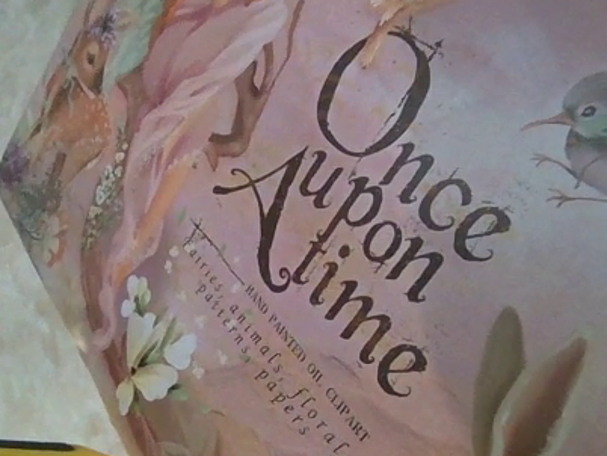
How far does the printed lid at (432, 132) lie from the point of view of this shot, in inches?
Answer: around 4.4 inches
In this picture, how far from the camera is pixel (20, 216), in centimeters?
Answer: around 21.2 centimeters
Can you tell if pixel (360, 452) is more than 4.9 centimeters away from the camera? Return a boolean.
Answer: true
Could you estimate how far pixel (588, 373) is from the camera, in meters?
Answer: around 0.086 meters
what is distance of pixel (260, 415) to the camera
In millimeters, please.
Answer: around 125 millimeters
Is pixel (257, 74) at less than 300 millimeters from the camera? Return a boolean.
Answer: true
